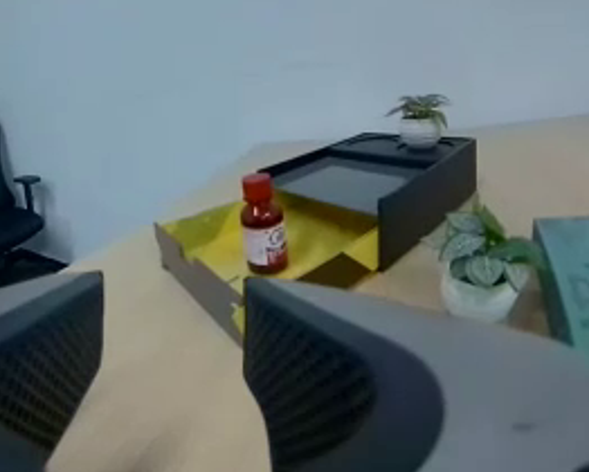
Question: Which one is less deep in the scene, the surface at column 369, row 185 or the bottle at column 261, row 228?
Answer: the bottle at column 261, row 228

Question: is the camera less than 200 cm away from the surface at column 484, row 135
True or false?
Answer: true

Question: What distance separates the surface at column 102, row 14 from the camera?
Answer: 97.5 cm

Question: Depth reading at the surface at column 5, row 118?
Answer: 138.2 cm

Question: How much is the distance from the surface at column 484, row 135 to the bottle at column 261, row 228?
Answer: 70.8 cm

